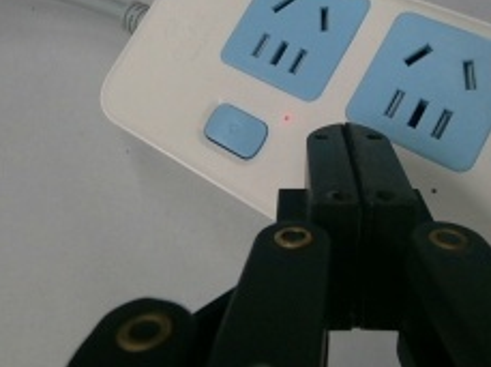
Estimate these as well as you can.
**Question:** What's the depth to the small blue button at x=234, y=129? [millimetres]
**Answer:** 128 mm

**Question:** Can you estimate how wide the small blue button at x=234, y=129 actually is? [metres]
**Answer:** 0.011 m

